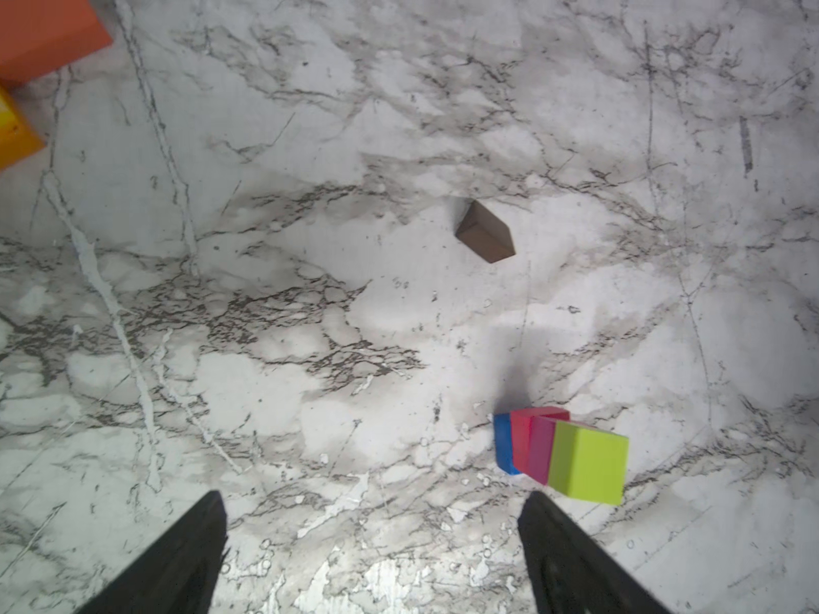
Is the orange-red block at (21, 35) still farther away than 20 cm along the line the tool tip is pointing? nope
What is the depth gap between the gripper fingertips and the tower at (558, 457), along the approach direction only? 5.7 cm
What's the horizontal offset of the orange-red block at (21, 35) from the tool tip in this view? left 15.9 cm
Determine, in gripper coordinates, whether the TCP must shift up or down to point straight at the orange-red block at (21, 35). up
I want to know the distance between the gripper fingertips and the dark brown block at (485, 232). 15.0 cm
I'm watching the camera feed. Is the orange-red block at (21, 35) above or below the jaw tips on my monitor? above
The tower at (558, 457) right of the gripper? yep
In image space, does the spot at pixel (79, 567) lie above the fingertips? nope
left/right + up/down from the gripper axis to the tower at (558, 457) right 9.1 cm; down 4.4 cm
